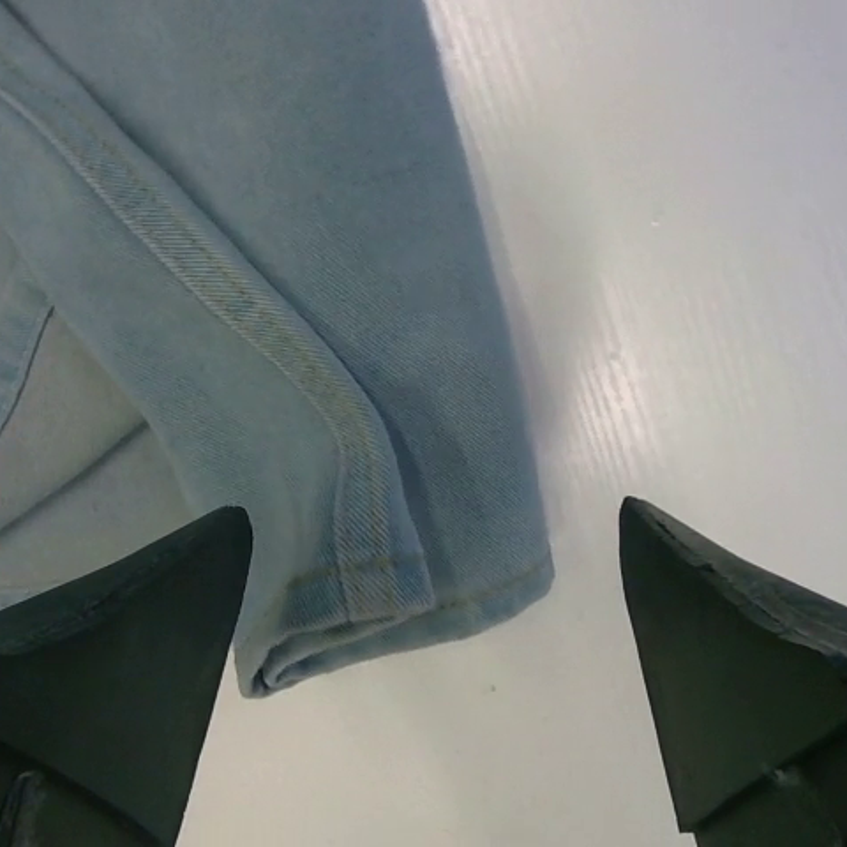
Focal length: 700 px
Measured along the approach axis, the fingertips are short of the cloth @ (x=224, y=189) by 2.8 inches.
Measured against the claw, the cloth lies left.
